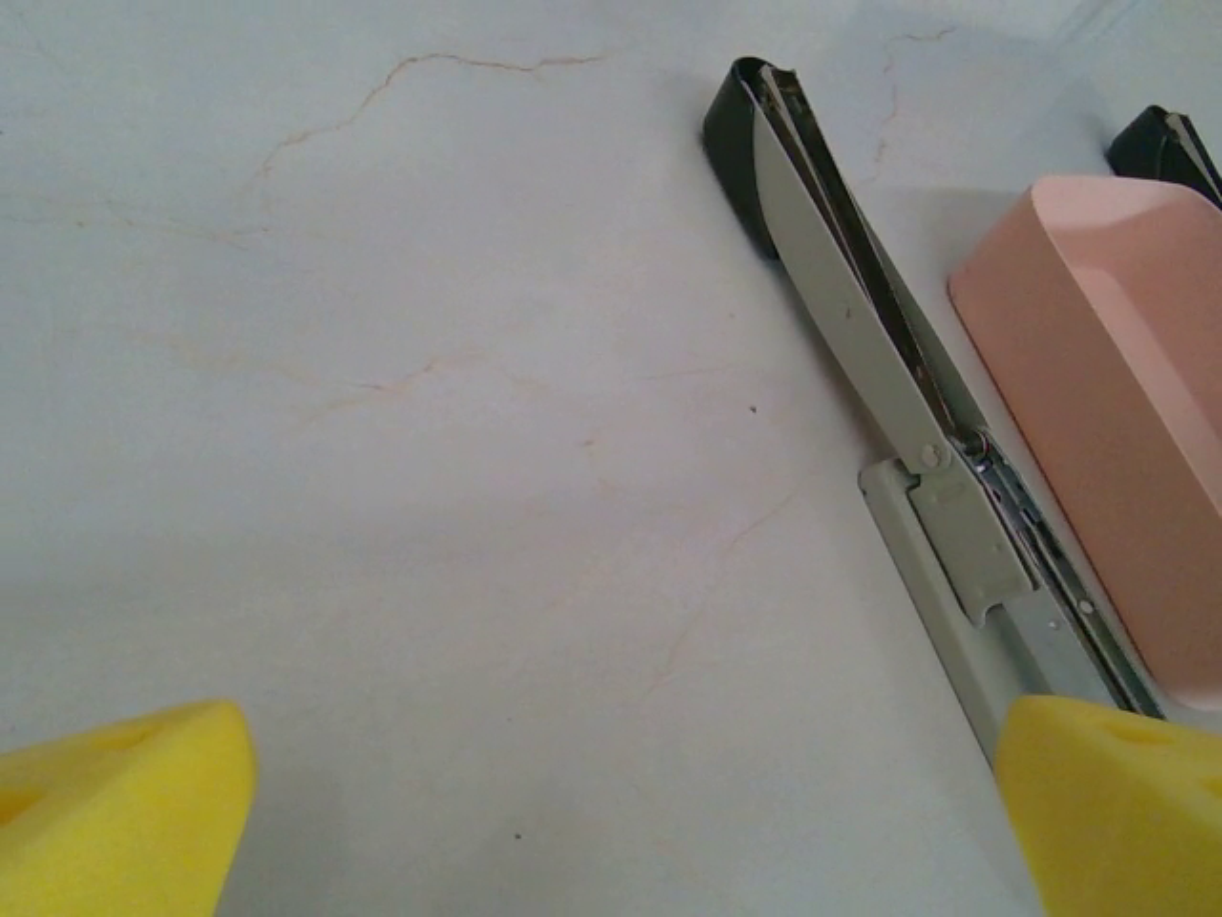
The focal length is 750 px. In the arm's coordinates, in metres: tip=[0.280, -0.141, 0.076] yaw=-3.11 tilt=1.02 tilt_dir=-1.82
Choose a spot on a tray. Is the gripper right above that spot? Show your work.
Tray: at (1127, 383)
Spot straight below the gripper: (495, 785)
Error right in the picture ≈ 0.171 m
Error up in the picture ≈ 0.111 m
Picture right, in the arm's axes = (cos(yaw), sin(yaw)) = (cos(-3.11), sin(-3.11)) = (-1.000, -0.032)
Picture up, in the arm's axes = (-sin(yaw), cos(yaw)) = (0.032, -1.000)
Move = error right × picture right + error up × picture up = 0.171 × (-1.000, -0.032) + 0.111 × (0.032, -1.000) = (-0.167, -0.116) m
Target = tip + move = (0.280, -0.141) + (-0.167, -0.116) = (0.113, -0.257) m
Length of the move = √((-0.167)² + (-0.116)²) = 0.203 m
Lined up (within 0.02 m)? 0.203 ≥ 0.02, so no
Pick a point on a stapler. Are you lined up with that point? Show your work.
Stapler: at (841, 308)
Spot straight below the gripper: (495, 785)
Error right in the picture ≈ 0.087 m
Error up in the picture ≈ 0.128 m
Picture right, in the arm's axes = (cos(yaw), sin(yaw)) = (cos(-3.11), sin(-3.11)) = (-1.000, -0.032)
Picture up, in the arm's axes = (-sin(yaw), cos(yaw)) = (0.032, -1.000)
Move = error right × picture right + error up × picture up = 0.087 × (-1.000, -0.032) + 0.128 × (0.032, -1.000) = (-0.083, -0.131) m
Target = tip + move = (0.280, -0.141) + (-0.083, -0.131) = (0.197, -0.272) m
Length of the move = √((-0.083)² + (-0.131)²) = 0.155 m
Lined up (within 0.02 m)? 0.155 ≥ 0.02, so no
